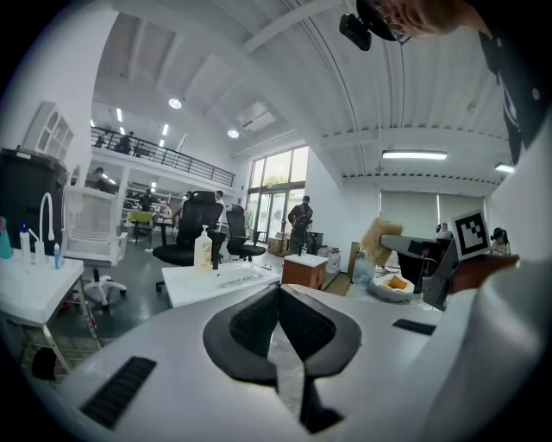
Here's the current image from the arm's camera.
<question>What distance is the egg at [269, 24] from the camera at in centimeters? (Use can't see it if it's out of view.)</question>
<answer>can't see it</answer>
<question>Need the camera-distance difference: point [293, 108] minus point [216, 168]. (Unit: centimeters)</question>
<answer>Something like -421 centimetres.</answer>
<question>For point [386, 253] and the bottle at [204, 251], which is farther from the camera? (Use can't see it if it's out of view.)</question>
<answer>The bottle at [204, 251], I'd say.</answer>
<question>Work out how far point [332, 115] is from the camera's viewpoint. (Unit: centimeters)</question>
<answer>The depth is 158 centimetres.</answer>
